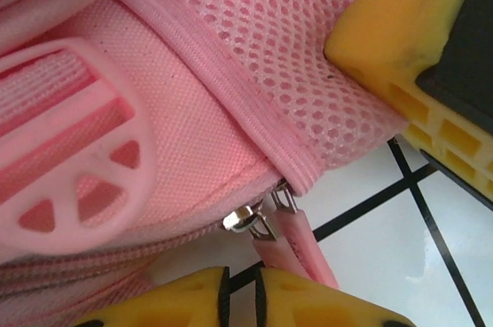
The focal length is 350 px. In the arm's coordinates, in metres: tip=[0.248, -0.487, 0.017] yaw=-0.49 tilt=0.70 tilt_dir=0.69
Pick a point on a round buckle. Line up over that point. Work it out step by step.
Round buckle: pixel (72, 238)
Spot straight below the gripper: (236, 280)
Error right in the picture: about -0.038 m
Error up in the picture: about 0.014 m
Picture right, in the arm's axes = (cos(yaw), sin(yaw)) = (cos(-0.49), sin(-0.49)) = (0.882, -0.471)
Picture up, in the arm's axes = (-sin(yaw), cos(yaw)) = (0.471, 0.882)
Move = error right * picture right + error up * picture up = -0.038 * (0.882, -0.471) + 0.014 * (0.471, 0.882) = (-0.027, 0.030) m
New position = tip + move = (0.248, -0.487) + (-0.027, 0.030) = (0.221, -0.457) m
Distance to move = sqrt((-0.027)^2 + 0.030^2) = 0.040 m
Lined up before the move (within 0.02 m)? 0.040 >= 0.02, so no
